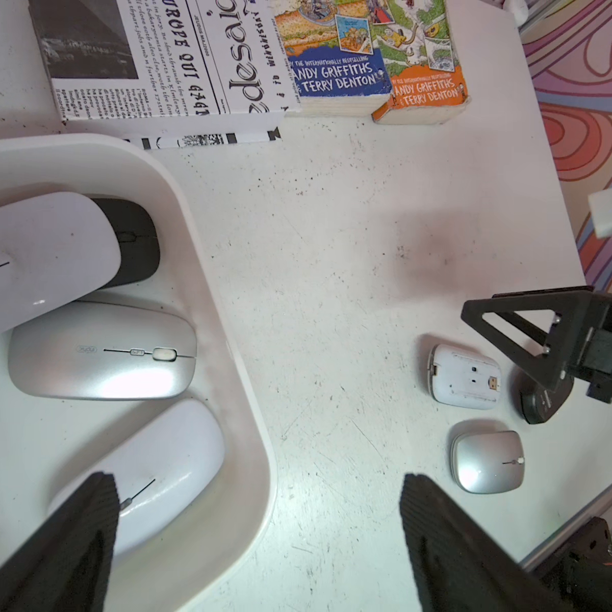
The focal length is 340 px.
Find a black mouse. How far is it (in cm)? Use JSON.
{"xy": [131, 222], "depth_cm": 23.7}
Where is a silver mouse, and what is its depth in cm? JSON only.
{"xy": [94, 351], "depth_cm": 21.2}
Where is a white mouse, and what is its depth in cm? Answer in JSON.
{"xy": [9, 264], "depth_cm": 18.7}
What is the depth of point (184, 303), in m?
0.257
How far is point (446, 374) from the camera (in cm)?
33.8
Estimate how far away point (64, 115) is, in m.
0.213
